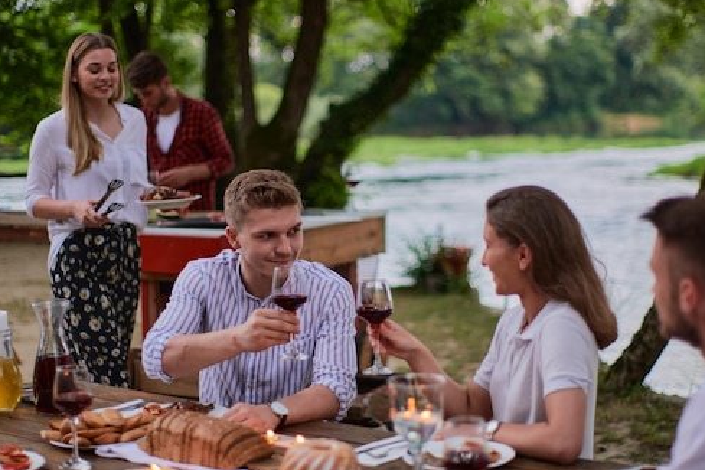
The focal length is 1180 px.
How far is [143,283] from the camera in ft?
22.6

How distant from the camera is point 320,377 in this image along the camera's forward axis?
341cm

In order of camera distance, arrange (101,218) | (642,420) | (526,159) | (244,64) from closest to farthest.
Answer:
(101,218)
(642,420)
(244,64)
(526,159)

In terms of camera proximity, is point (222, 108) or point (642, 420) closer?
point (642, 420)

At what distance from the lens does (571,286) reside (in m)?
3.07

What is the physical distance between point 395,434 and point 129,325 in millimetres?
2859

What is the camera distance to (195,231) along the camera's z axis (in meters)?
6.64

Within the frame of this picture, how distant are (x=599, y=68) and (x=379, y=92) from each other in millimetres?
46195

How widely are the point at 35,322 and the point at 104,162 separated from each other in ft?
17.5

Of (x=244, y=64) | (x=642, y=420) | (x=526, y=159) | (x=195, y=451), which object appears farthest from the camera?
(x=526, y=159)

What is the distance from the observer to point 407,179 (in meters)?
37.2

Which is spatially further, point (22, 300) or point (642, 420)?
point (22, 300)

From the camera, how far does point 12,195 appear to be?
12062 millimetres

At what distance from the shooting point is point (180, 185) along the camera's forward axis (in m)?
7.18

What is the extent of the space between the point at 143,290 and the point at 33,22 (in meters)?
6.26

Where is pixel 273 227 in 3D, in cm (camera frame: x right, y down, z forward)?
(-23, -2, 345)

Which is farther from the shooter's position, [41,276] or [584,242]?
[41,276]

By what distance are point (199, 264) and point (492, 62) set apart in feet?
176

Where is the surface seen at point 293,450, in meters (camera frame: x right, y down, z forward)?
(-0.13, 0.47, 2.58)

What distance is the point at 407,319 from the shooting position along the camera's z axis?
1091 cm

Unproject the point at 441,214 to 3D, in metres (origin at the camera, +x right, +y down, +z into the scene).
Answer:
(1.82, -0.42, 24.01)

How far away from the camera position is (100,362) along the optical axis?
5.44 m

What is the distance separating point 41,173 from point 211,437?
2.84 m
